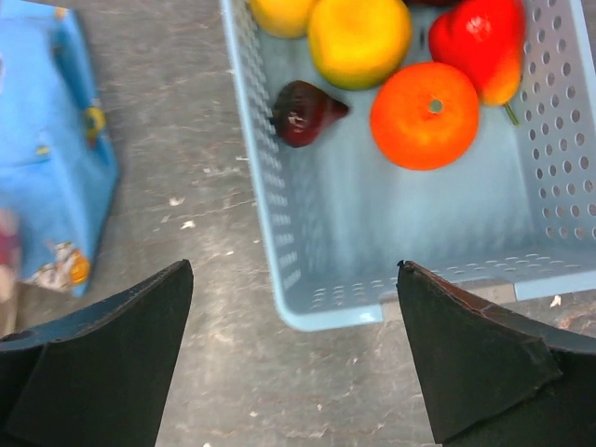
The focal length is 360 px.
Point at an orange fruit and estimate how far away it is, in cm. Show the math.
Position in the image: (425, 112)
Edges: (370, 116), (479, 116)
Span in the image = 479 − 370 = 109 px
True span ≈ 7.4 cm
Distance from the camera = focal length × true span / span in the image = 360 × 7.4 / 109 = 24.4 cm
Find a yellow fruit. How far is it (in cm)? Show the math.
Position in the image: (358, 37)
Edges: (309, 44), (408, 44)
Span in the image = 408 − 309 = 99 px
True span ≈ 7.2 cm
Distance from the camera = focal length × true span / span in the image = 360 × 7.2 / 99 = 26.2 cm
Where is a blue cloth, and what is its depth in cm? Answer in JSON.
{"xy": [59, 168], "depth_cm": 28.8}
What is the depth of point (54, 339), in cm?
7.1
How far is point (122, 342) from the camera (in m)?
0.091
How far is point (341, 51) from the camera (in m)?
0.253
